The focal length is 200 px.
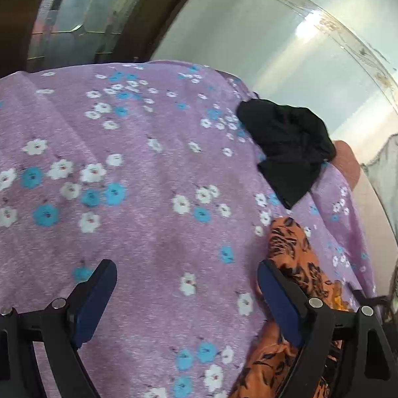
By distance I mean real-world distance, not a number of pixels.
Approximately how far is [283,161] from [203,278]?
0.35 metres

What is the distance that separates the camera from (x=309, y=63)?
61.1cm

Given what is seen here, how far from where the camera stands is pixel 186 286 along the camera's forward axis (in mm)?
181

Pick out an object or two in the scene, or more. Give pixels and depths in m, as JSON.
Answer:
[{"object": "purple flowered bedsheet", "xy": [121, 211], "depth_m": 0.189}, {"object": "crumpled black garment", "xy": [289, 145], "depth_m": 0.447}]

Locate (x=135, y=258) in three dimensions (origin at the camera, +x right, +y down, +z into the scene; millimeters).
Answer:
(-56, 53, 169)

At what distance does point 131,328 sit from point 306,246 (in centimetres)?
30.3

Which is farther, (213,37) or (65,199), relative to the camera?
(213,37)

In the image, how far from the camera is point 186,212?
0.786 ft

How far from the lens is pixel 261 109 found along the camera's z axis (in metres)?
0.48

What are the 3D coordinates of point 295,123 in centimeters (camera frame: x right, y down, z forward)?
(31.3, -24.4, 56.7)

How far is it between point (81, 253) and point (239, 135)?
1.393ft

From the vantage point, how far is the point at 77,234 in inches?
5.83

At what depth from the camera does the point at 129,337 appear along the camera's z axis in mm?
123

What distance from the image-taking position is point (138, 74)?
358 millimetres

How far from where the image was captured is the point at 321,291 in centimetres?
26.0

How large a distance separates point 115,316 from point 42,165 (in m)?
0.16

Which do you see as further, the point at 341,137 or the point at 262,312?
the point at 341,137

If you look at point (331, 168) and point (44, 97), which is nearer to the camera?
point (44, 97)
